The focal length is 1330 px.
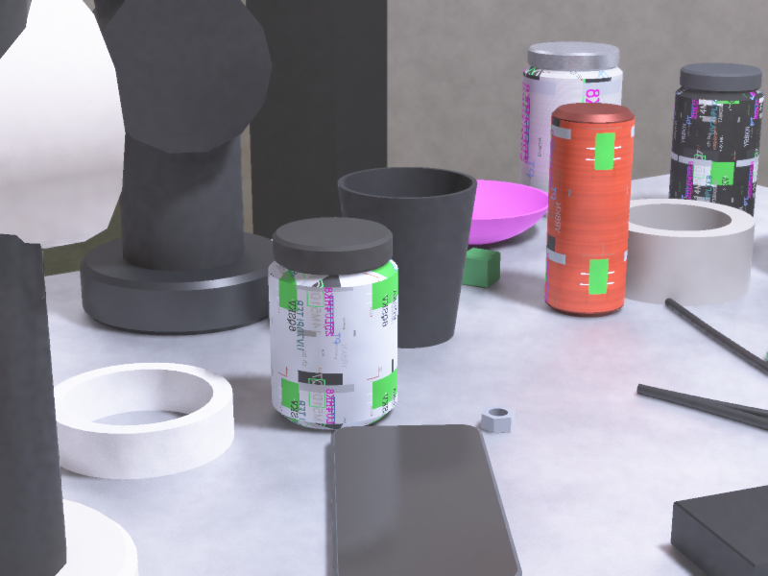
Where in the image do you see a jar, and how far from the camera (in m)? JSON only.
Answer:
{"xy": [333, 322], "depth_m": 0.675}

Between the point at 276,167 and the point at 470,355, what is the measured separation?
72.58 inches

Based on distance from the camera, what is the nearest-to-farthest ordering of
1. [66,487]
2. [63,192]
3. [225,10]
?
[63,192]
[66,487]
[225,10]

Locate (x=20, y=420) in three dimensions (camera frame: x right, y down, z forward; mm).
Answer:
(-125, 46, 458)

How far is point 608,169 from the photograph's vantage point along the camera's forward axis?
0.839 metres

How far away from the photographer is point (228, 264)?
0.867m

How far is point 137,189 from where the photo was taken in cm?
84.5

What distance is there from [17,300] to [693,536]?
0.972ft

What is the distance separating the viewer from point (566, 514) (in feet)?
1.997

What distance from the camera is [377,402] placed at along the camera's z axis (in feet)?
2.293

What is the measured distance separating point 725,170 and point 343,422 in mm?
467

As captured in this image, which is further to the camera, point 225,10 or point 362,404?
point 225,10

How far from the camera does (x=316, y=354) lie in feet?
2.236

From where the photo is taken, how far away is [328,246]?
2.195ft

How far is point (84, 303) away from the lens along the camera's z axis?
0.873 metres

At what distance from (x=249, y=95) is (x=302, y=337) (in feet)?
0.653

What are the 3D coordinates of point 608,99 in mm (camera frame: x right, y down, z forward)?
(183, -154, 1087)

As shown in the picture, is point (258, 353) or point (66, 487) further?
point (258, 353)
